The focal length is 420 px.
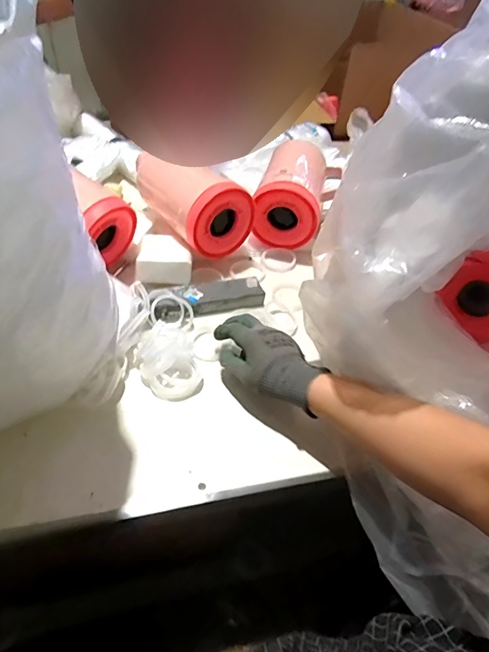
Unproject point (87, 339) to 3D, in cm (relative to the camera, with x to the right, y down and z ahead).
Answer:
(-18.5, 1.6, 49.6)

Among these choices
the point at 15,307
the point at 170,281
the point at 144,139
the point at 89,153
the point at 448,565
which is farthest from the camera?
the point at 144,139

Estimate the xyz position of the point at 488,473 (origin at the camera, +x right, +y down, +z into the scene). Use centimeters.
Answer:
(21.8, 13.2, 37.7)

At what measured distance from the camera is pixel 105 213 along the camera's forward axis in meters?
0.673

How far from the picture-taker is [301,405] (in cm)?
51.3

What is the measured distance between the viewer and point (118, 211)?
26.86 inches

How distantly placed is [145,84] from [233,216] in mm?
1000

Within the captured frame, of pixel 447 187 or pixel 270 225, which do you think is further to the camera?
pixel 270 225

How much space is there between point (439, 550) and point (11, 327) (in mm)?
530

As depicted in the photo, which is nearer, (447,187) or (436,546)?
(447,187)

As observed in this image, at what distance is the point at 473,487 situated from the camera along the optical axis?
38.4cm

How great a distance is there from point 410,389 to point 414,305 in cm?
11.9

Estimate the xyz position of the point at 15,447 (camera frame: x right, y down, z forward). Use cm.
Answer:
(-28.6, 15.2, 52.6)

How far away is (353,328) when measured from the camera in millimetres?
457

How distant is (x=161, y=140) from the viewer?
1.618m

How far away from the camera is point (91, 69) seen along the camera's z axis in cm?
144.0

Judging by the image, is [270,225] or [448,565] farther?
[270,225]

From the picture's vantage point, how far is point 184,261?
69.5 centimetres

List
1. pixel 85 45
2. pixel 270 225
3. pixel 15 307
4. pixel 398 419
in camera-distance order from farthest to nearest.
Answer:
pixel 85 45 > pixel 270 225 > pixel 398 419 > pixel 15 307

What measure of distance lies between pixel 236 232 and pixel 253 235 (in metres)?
0.092

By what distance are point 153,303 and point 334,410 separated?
331mm

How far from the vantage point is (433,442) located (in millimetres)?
412

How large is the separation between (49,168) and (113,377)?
0.295 meters
